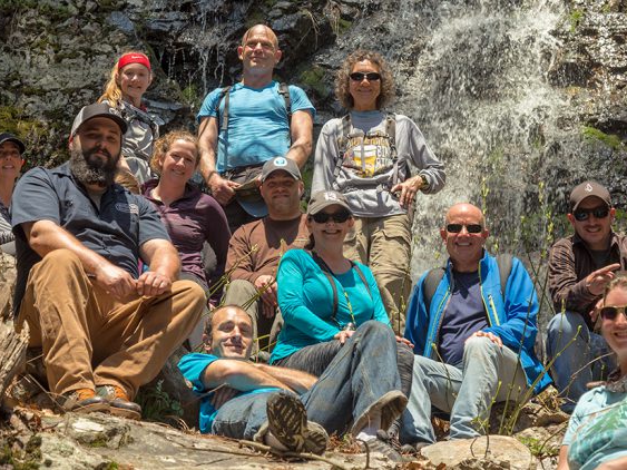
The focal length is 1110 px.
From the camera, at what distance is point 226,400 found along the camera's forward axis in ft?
19.4

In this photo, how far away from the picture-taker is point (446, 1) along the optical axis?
15.1 metres

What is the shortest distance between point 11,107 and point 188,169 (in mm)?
6622

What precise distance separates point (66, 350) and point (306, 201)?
282 inches

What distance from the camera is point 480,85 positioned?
544 inches

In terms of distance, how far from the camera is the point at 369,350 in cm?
558

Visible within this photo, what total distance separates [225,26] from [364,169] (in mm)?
7404

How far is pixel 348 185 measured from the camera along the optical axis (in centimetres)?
788

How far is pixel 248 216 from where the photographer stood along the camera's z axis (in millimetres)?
8216

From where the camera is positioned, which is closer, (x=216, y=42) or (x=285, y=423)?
(x=285, y=423)

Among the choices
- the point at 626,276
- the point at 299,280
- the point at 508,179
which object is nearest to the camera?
the point at 626,276

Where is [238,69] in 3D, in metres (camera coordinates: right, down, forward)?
(-0.97, -2.15, 14.51)

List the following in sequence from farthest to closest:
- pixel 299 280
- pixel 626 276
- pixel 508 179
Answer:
pixel 508 179, pixel 299 280, pixel 626 276

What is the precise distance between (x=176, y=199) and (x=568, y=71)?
25.4ft

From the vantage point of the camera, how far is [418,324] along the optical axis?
22.0 ft

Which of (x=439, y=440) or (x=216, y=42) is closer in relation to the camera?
(x=439, y=440)

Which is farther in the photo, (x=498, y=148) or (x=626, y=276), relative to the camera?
(x=498, y=148)

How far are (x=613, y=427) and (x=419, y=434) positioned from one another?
61.2 inches

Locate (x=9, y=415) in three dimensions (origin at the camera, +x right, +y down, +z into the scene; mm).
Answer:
(-1201, 715, 4415)

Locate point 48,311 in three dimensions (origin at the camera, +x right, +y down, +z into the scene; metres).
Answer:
(-1.27, 0.37, 5.36)

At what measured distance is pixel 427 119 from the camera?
44.7 feet

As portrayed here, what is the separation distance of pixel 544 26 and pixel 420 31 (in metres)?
1.63

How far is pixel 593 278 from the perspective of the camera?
249 inches
